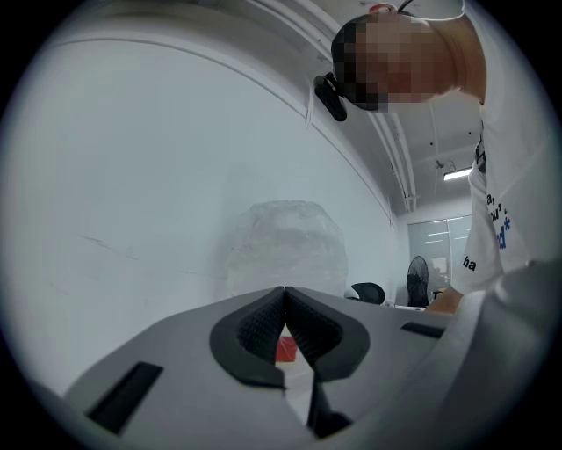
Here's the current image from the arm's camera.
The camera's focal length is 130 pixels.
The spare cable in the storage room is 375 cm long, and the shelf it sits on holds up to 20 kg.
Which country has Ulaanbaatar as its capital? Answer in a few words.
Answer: Mongolia
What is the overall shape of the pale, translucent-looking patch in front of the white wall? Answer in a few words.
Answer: Roughly round, like a dome
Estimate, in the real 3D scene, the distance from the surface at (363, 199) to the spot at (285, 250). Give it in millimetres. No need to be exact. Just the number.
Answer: 1283
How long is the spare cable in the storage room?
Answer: The spare cable is 375 cm long.
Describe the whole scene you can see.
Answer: A fisheye view shows a grey gripper with black fingertips in front of a plain white wall. A person in a white T-shirt with dark lettering leans in from the right, their face pixelated. Behind them are a black fan, a dark chair and a glass partition in an indoor room.
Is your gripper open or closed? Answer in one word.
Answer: Closed
